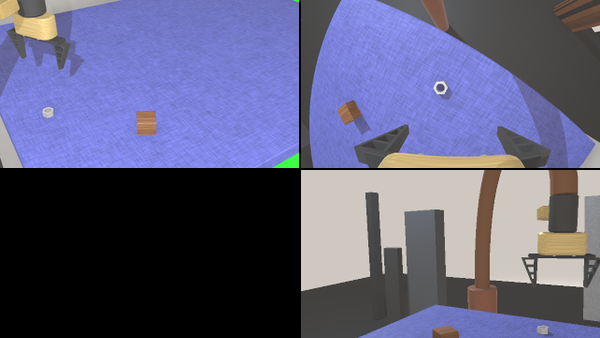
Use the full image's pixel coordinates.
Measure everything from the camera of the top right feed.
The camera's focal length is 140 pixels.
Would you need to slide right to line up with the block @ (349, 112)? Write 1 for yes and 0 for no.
0
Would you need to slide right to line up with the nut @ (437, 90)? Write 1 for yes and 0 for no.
0
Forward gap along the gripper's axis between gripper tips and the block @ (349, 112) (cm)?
7.1 cm along the approach axis.
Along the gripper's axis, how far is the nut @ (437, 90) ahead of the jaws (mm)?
89 mm from the fingertips.
